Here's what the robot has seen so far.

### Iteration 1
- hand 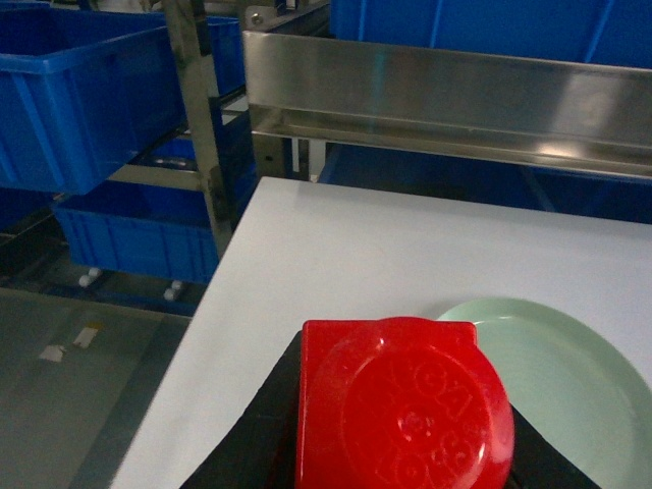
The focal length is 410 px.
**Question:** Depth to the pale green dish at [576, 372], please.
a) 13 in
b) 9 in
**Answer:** a

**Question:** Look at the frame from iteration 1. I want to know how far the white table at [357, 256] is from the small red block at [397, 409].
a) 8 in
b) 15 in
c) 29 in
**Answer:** b


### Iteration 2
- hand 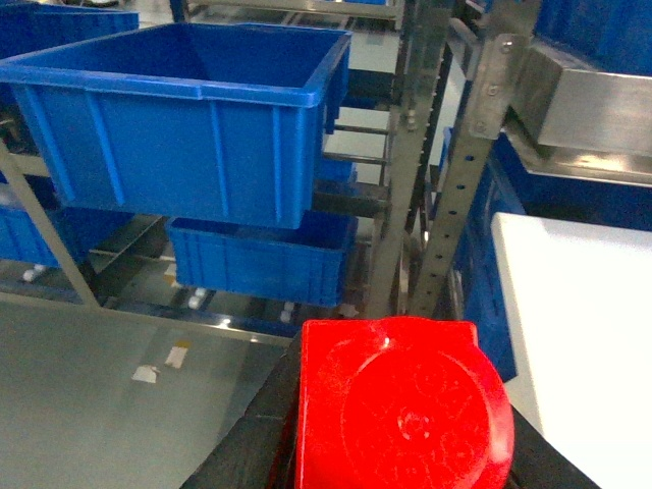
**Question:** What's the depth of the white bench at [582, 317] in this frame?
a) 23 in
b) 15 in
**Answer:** b

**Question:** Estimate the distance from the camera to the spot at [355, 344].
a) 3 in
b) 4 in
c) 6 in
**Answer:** a

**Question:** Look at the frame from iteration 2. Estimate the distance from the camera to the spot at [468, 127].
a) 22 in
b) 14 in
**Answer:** a

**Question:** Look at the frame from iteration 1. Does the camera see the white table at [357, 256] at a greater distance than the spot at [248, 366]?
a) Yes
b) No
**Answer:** a

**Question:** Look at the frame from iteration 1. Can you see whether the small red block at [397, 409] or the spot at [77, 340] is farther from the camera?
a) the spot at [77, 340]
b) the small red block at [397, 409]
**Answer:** a

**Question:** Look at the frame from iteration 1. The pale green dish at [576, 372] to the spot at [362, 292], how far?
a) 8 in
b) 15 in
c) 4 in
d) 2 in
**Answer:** a

